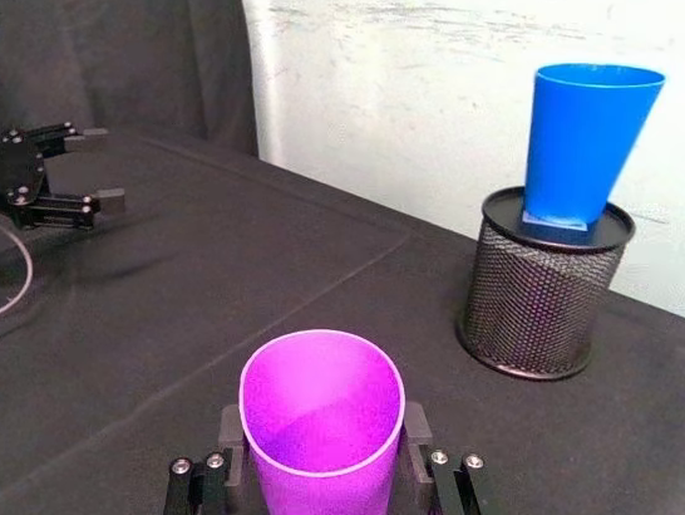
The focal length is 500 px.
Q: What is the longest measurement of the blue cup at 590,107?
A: It measures roughly 3.7 in.
